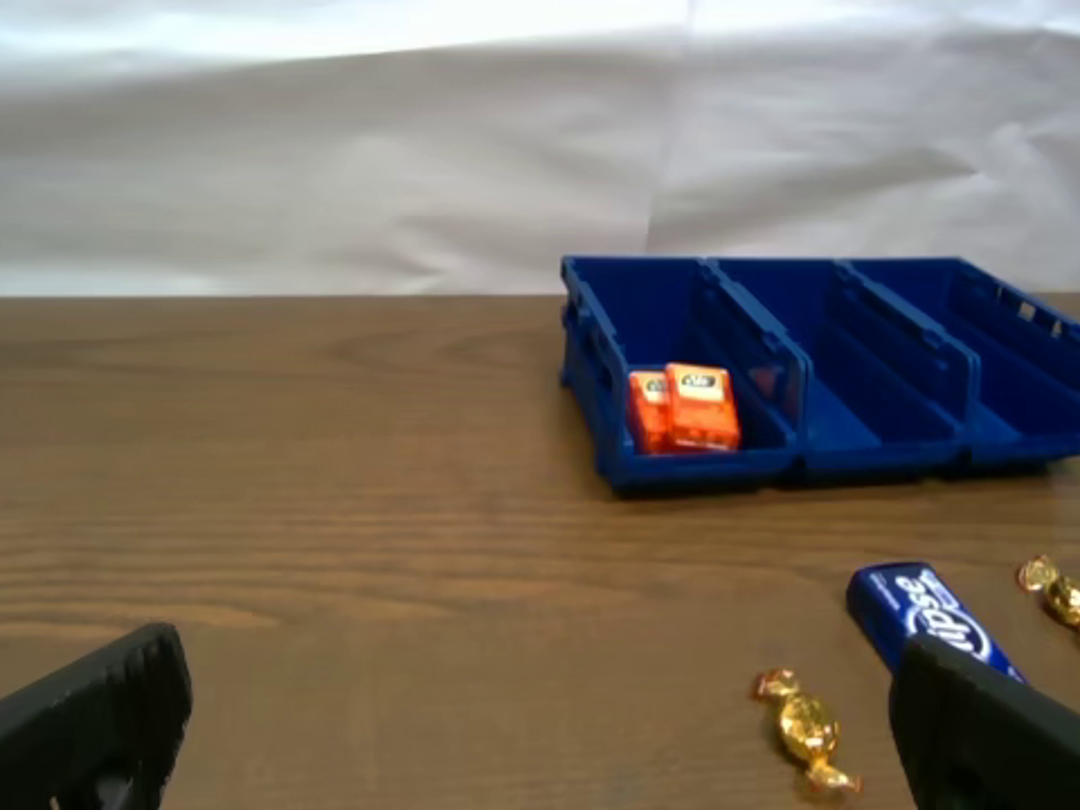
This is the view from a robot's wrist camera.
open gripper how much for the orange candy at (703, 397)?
3.5 centimeters
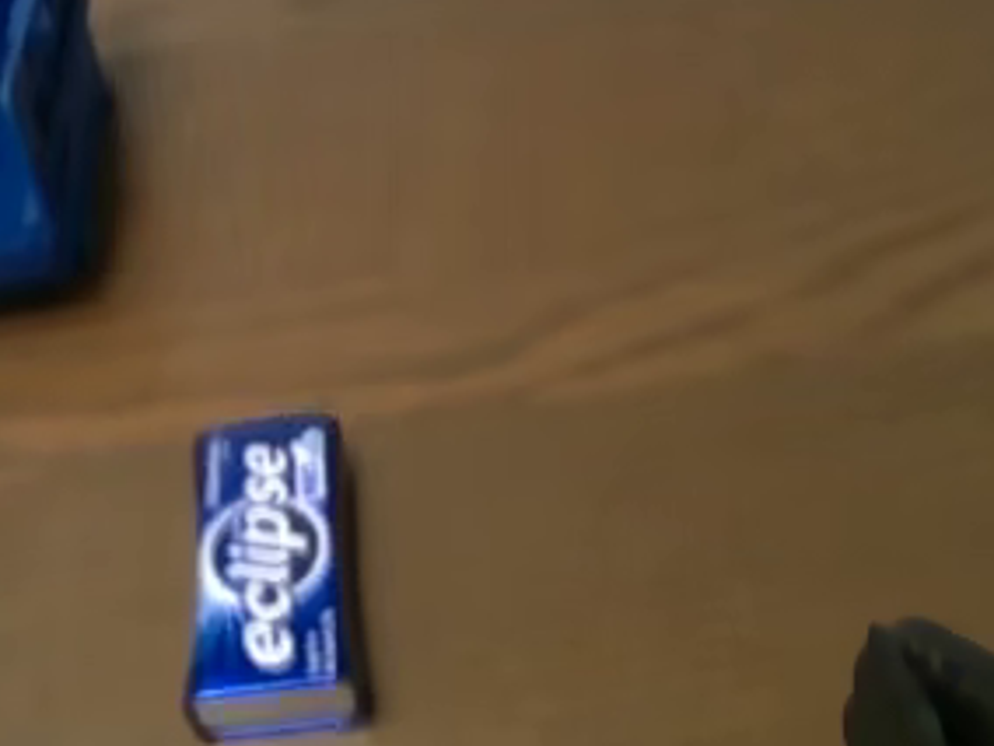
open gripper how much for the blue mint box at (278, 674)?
3.6 centimeters
